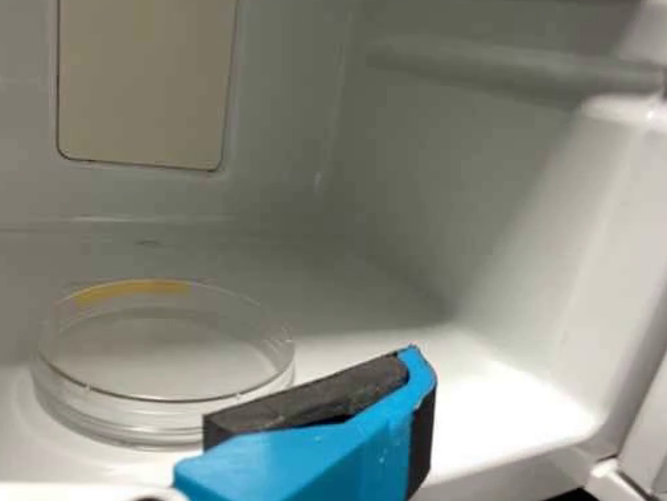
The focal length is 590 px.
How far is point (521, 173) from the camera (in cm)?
28.0
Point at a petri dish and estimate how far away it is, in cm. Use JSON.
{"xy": [138, 357], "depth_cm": 23.7}
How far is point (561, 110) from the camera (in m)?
0.258
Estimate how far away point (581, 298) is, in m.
0.255
